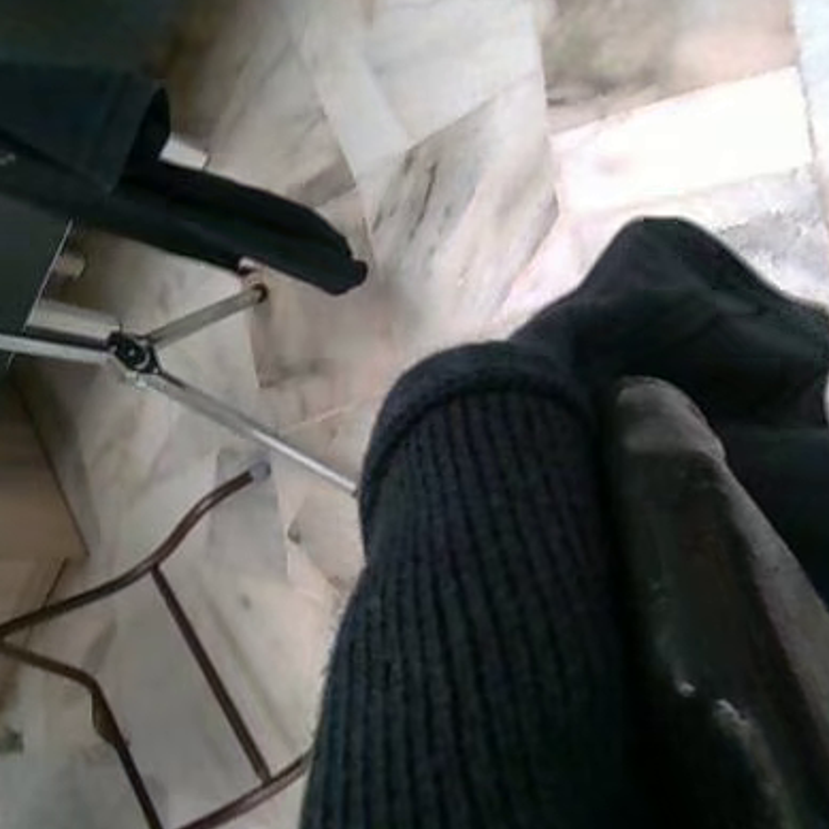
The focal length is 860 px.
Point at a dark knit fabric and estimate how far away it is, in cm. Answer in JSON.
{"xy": [518, 661], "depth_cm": 6.1}
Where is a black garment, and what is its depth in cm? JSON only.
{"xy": [64, 139], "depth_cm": 71.5}
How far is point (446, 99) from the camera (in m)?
1.135
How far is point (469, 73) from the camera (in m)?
1.112
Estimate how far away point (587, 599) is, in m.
0.063
